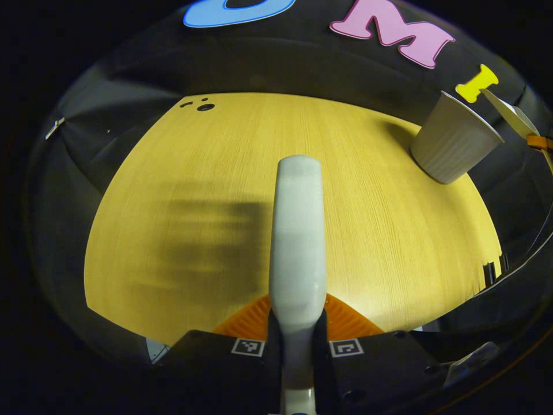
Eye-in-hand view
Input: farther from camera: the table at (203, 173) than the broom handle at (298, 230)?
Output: yes
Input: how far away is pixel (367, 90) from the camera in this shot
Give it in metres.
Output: 0.417 m
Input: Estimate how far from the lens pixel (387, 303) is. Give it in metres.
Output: 0.192 m
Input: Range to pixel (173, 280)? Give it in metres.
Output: 0.203 m
